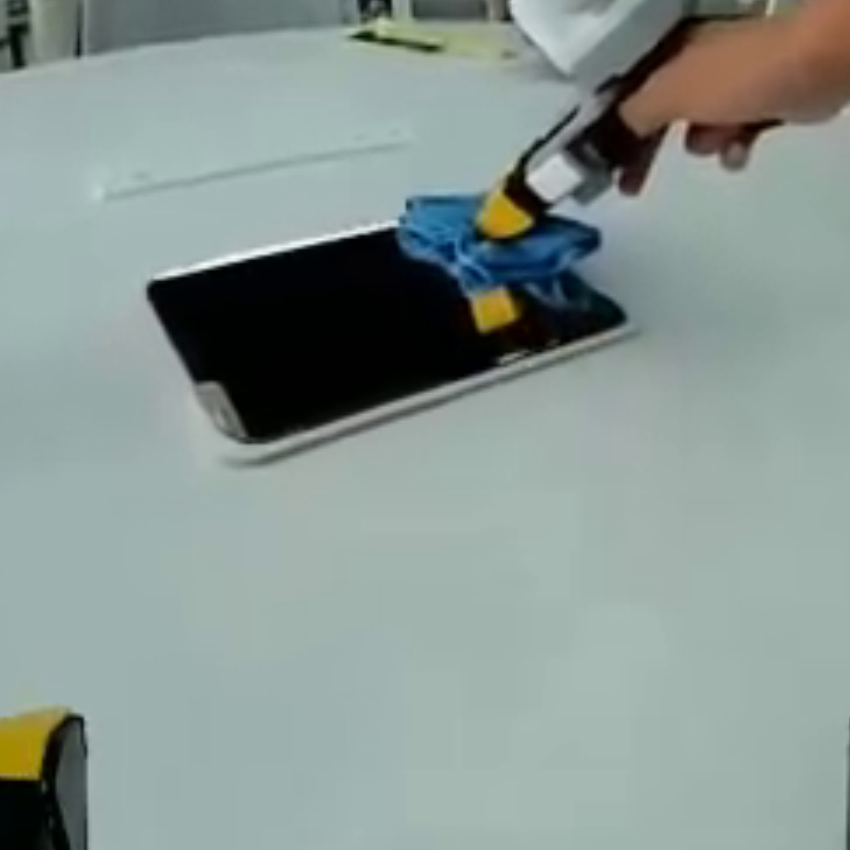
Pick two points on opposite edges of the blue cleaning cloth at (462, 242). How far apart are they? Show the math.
Physical size ≈ 11.2 cm
Opposite edges: (401, 230), (576, 265)
Size in pixels = sqrt((576 - 401)^2 + (265 - 230)^2) = 178 px
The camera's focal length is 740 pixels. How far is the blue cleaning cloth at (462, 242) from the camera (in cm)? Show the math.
Distance = focal length * physical size / size in pixels = 740 * 11.2 / 178 = 46.6 cm
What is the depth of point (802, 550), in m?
0.287
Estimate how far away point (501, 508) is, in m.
0.296
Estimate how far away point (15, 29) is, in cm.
231.2
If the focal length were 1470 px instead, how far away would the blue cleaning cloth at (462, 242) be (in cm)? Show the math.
Distance = focal length * physical size / size in pixels = 1470 * 11.2 / 178 = 92.5 cm
